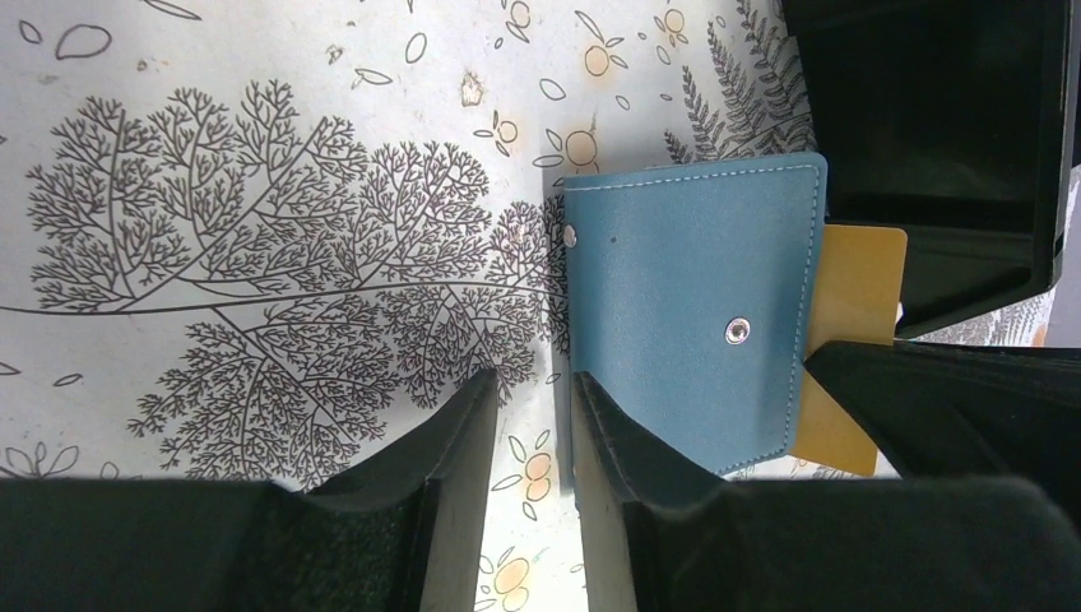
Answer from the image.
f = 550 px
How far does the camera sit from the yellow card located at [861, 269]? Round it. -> 16cm from the camera.
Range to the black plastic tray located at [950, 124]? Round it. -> Around 18cm.
